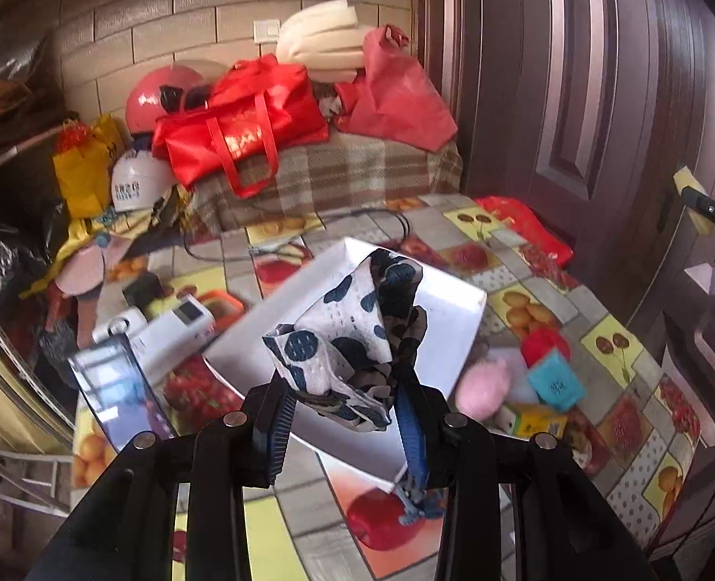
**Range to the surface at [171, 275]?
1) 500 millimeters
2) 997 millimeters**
1

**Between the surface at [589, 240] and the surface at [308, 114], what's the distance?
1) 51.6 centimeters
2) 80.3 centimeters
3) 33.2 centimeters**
2

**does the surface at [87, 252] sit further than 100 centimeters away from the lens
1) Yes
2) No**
2

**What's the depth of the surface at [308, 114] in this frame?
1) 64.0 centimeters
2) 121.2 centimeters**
1

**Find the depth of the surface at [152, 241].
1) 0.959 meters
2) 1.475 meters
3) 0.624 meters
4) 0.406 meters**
3

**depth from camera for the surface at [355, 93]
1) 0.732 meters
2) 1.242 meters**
1

